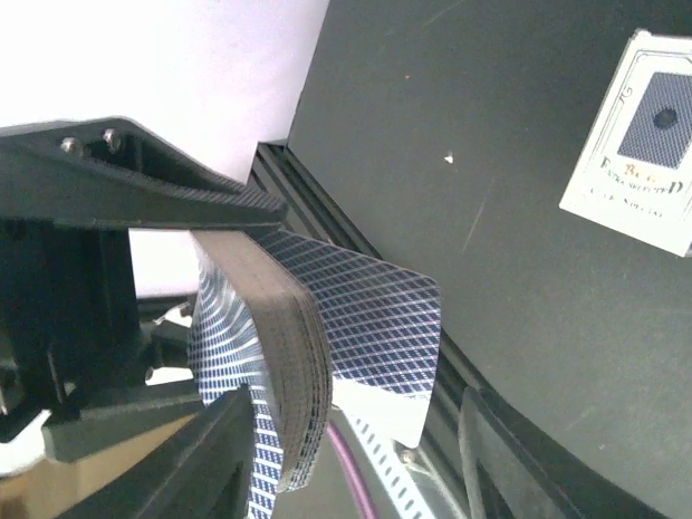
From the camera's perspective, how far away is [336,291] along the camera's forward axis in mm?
127

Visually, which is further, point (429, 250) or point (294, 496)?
point (294, 496)

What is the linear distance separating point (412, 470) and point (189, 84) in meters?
0.487

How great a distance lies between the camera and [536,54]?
27.2 centimetres

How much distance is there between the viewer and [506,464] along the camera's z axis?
0.068 meters

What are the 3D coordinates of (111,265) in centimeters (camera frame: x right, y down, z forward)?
(-7.9, 0.2, 14.6)

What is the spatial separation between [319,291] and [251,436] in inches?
1.85

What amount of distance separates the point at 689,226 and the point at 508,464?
0.189 m

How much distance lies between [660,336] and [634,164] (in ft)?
0.290

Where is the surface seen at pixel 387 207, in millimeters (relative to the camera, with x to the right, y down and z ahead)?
(38, -47, 393)

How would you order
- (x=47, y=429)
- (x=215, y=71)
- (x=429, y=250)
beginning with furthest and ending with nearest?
(x=215, y=71) → (x=429, y=250) → (x=47, y=429)

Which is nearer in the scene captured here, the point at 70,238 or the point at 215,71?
the point at 70,238

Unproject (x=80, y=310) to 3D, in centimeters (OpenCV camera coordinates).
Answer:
(-8.9, 1.7, 14.6)

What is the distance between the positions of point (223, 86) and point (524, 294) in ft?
1.458

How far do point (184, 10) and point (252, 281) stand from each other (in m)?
0.487

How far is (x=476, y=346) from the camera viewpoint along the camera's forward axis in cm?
31.7

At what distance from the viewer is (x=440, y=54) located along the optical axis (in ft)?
1.109

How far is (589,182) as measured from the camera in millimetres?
230

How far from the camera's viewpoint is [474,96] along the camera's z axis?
31.2 centimetres

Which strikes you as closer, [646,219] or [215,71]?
[646,219]

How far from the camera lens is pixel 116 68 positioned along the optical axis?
478 millimetres

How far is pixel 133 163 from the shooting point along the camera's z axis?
0.151 meters

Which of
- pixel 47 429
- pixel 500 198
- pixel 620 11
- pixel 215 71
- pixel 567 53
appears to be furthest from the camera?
pixel 215 71
